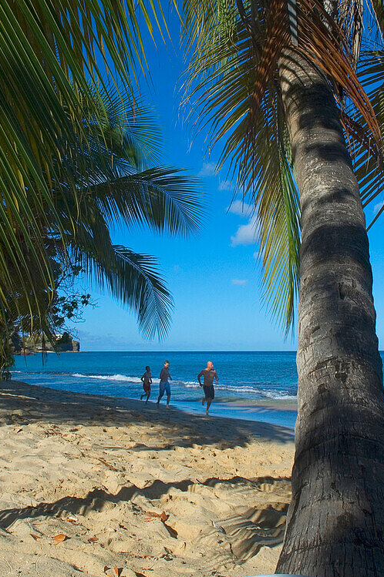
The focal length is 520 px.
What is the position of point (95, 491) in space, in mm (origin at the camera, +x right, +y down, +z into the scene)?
(-754, 1586, 4291)

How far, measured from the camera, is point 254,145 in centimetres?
407

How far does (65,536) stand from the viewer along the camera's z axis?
3.35m

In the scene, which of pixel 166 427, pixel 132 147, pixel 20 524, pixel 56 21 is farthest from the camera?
pixel 132 147

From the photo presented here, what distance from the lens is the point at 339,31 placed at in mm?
3051

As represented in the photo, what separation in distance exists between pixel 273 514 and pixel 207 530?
755mm

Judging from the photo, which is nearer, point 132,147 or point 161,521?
point 161,521

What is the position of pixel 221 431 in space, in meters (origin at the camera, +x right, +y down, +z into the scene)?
(0.55, 2.56, 9.67)

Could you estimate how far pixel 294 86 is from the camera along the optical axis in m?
2.95

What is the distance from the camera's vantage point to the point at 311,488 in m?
1.54

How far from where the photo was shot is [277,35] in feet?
9.92

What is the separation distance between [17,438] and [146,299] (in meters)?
6.17

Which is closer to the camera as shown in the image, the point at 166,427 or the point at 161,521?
the point at 161,521

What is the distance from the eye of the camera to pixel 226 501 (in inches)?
174

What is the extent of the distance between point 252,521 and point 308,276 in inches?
100

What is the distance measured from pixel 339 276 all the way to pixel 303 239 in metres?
0.36

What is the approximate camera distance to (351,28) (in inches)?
132

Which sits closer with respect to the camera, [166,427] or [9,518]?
[9,518]

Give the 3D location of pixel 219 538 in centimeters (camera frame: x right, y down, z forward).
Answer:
(18, 162, 354)

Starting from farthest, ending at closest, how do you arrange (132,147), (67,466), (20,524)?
(132,147) > (67,466) > (20,524)

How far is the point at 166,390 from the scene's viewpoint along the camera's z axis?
13.4m

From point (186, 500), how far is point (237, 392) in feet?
75.5

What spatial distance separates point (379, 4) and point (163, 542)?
13.2 feet
